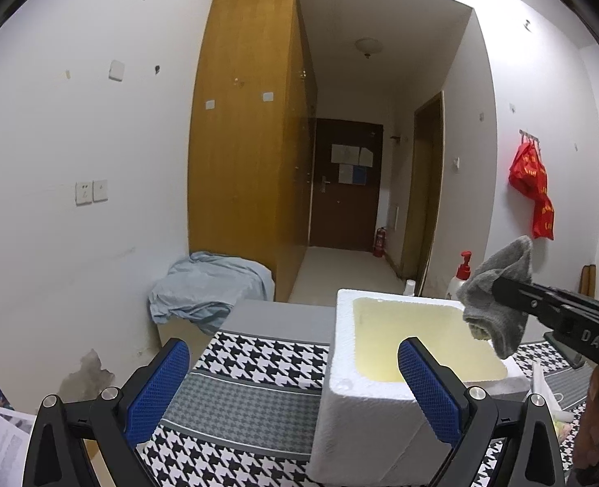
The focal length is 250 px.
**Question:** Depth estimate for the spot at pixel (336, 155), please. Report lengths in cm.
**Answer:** About 374.0 centimetres

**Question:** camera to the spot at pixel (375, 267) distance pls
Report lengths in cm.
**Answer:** About 330.2 centimetres

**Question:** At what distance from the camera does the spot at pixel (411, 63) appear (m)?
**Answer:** About 2.120 metres

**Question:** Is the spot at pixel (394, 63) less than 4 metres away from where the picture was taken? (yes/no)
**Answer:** Yes

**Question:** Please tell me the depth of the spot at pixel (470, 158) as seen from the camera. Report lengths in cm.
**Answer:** About 140.8 centimetres

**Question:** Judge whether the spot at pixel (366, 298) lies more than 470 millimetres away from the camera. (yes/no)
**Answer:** No

